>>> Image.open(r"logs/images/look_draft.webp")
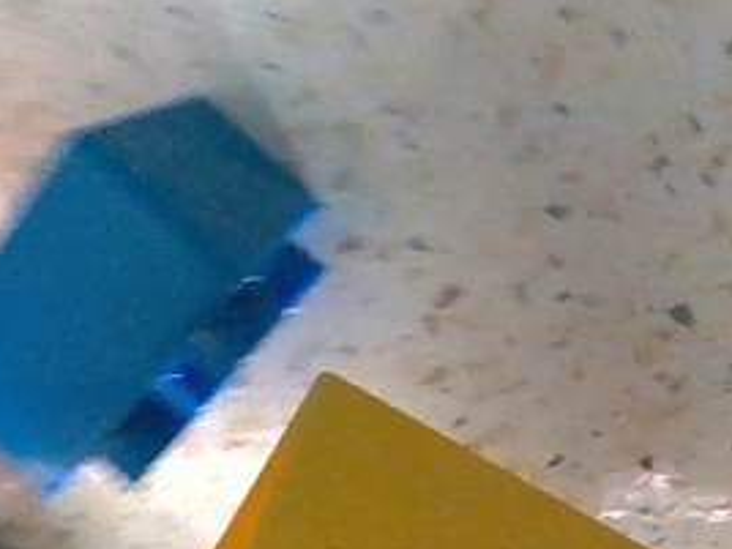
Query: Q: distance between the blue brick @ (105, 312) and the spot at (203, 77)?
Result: Somewhere around 3.6 cm.
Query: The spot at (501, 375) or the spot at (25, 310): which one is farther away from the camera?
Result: I'd go with the spot at (501, 375).
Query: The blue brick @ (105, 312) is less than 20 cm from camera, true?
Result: Yep.
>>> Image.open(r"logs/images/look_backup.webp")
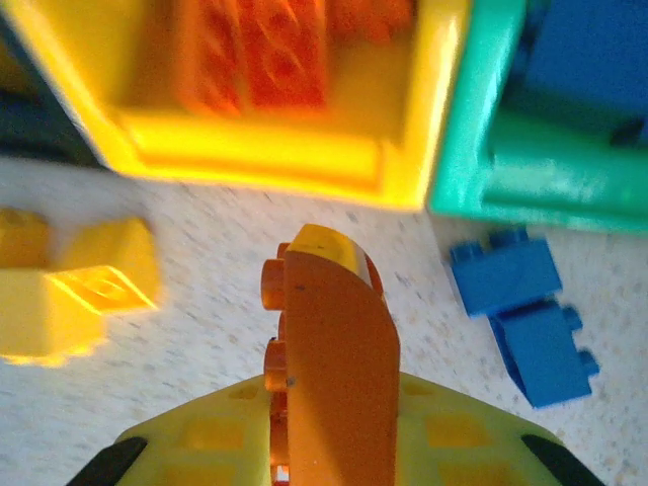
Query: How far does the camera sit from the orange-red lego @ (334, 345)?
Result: That's 7.2 cm.
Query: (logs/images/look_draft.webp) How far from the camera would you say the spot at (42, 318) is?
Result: The spot at (42, 318) sits about 9.7 cm away.
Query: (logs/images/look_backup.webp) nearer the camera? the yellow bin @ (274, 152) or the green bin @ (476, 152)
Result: That's the green bin.
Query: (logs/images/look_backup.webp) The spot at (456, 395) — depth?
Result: Looks like 7.7 cm.
